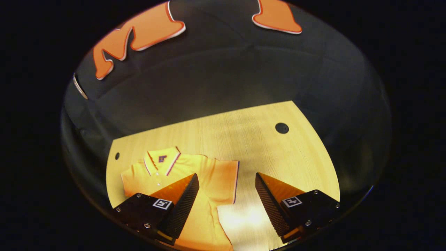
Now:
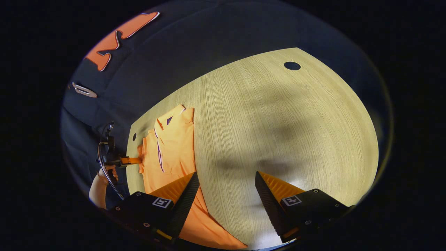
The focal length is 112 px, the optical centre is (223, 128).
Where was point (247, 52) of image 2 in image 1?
[246, 105]
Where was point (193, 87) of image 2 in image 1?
[188, 129]
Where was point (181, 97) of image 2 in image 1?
[174, 135]
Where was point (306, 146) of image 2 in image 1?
hidden
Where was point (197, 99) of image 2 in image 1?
[192, 145]
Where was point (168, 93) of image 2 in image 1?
[160, 125]
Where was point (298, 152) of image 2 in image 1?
hidden
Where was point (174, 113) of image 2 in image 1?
[169, 153]
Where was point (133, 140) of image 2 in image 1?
[115, 158]
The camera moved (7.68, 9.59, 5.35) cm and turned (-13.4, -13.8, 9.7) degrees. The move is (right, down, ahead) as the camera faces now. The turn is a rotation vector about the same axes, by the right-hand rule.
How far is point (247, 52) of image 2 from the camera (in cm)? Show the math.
Match in image 1: (246, 105)
Lens distortion: too large to triangulate
Estimated depth: about 33.1 cm
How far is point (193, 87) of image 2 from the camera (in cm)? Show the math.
Match in image 1: (188, 129)
Lens distortion: too large to triangulate
Estimated depth: about 41.2 cm
